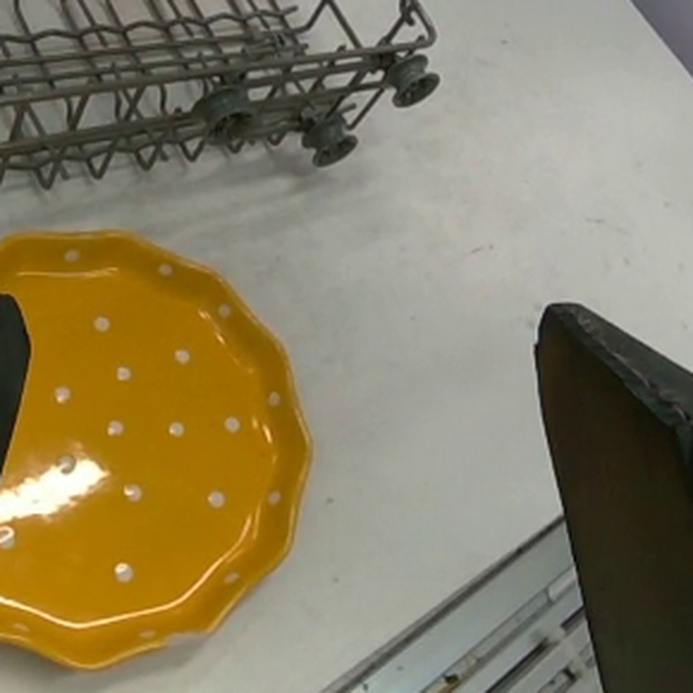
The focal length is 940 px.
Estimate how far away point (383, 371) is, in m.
0.516
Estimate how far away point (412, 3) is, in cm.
55.1
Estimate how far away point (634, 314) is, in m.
0.621
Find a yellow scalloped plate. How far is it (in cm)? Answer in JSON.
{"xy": [161, 452], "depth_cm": 42.8}
